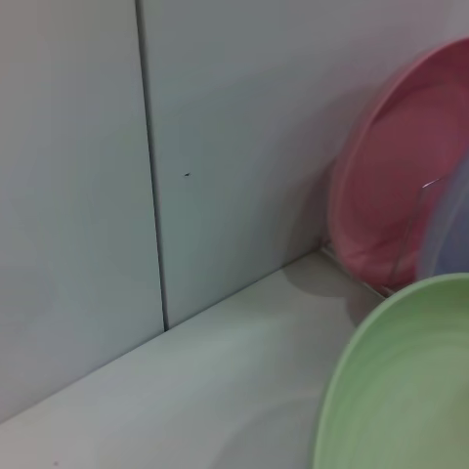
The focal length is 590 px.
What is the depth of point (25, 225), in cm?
35.6
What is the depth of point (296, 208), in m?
0.508
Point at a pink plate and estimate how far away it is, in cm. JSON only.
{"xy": [398, 177], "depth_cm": 47.9}
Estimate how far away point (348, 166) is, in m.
0.410
